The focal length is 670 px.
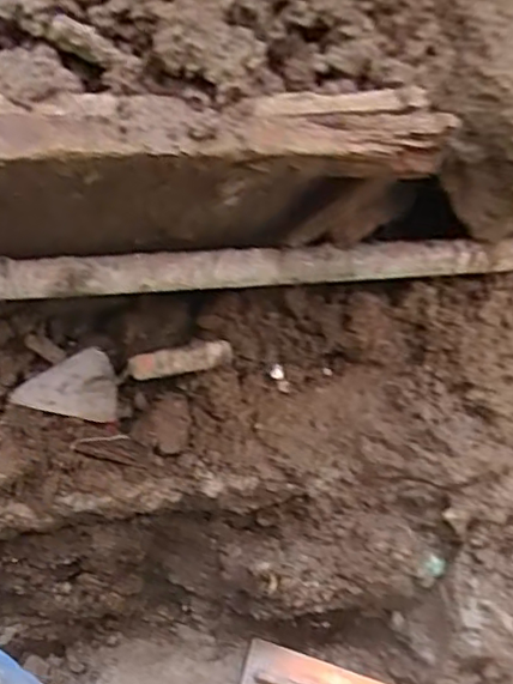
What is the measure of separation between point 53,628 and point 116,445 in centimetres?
41.6

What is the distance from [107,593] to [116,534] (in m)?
0.14

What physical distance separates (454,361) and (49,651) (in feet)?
2.76

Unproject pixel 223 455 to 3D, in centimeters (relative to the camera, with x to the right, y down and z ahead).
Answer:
(-5.1, 17.5, 100.8)

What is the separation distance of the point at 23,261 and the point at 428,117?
469 mm

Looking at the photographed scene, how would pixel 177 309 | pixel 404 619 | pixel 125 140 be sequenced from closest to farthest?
pixel 125 140 < pixel 177 309 < pixel 404 619

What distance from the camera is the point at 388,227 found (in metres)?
1.02

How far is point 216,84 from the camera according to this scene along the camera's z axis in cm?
64.2

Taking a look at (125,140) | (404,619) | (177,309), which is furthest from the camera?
(404,619)

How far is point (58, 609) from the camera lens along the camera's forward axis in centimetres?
104.0

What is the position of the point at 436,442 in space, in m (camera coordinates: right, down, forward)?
(0.261, 0.164, 1.073)

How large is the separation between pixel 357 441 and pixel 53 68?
68.1 cm

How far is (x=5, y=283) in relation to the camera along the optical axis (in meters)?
0.85

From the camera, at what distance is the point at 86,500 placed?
944 millimetres

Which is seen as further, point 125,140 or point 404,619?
point 404,619

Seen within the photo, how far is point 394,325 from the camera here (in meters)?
1.07

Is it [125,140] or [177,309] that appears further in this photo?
[177,309]

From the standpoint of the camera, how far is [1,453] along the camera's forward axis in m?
0.88

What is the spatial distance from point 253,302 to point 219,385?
126 mm

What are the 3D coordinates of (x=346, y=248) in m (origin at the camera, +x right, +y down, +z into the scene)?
(0.106, -0.105, 0.984)

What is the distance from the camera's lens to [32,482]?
36.54 inches

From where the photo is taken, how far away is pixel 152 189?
31.67 inches
